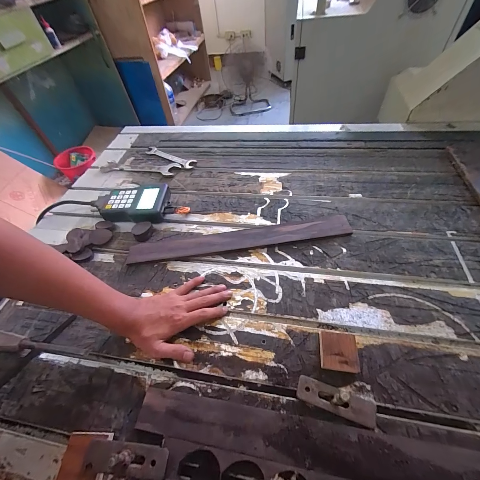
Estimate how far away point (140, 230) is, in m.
0.51
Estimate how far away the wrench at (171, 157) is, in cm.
72.0
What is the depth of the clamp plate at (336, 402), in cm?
31.4
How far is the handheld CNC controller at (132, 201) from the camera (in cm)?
57.6
